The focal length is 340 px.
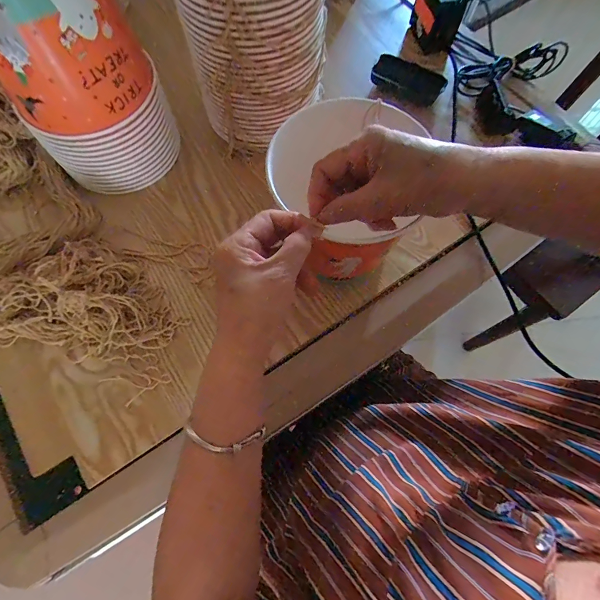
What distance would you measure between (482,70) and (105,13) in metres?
0.511

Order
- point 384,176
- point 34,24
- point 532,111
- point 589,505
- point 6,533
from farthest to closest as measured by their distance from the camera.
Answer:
point 532,111
point 6,533
point 34,24
point 384,176
point 589,505

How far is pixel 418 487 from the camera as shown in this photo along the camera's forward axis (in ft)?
0.941

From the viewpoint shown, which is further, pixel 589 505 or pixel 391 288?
pixel 391 288

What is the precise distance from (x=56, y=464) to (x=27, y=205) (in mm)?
336

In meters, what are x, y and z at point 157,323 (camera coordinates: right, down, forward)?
(-0.167, 0.027, 0.398)

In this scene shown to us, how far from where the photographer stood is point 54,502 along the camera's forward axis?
1.130 feet

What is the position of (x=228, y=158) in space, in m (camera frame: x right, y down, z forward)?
(-0.101, -0.200, 0.486)

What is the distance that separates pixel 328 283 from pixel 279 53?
0.253 metres

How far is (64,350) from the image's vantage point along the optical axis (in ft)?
1.267

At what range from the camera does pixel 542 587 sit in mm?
162

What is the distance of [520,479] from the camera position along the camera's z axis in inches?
9.38

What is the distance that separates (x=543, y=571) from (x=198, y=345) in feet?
1.115

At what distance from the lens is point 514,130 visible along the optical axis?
19.52 inches

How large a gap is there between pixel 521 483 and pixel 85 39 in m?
0.510

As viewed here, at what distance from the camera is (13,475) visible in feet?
1.143

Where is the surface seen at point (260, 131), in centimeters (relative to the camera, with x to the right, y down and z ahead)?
(-5.3, -22.5, 46.0)

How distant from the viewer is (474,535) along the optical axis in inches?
8.37

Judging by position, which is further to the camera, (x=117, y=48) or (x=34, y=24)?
(x=117, y=48)

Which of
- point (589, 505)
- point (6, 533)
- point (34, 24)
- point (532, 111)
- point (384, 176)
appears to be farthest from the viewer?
point (532, 111)

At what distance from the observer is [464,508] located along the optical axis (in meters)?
0.240

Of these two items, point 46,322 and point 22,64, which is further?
point 46,322

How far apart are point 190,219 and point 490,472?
422mm
